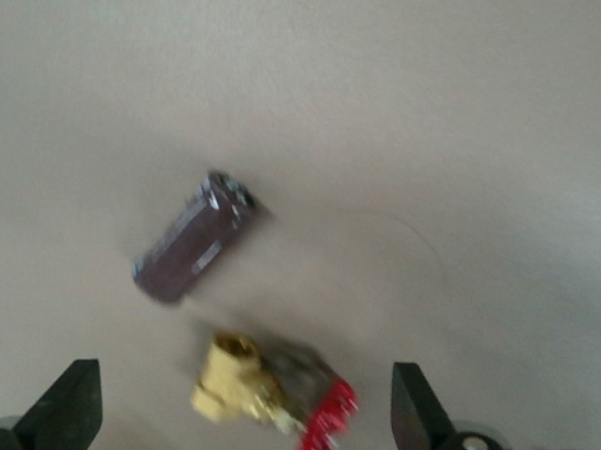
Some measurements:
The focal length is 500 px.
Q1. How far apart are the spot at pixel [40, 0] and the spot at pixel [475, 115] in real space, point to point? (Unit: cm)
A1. around 21.0 cm

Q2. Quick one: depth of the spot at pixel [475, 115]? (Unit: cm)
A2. around 22.2 cm

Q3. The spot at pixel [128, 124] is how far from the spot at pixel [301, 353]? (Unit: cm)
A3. around 14.2 cm

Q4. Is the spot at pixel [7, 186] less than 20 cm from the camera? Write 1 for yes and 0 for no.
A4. 0

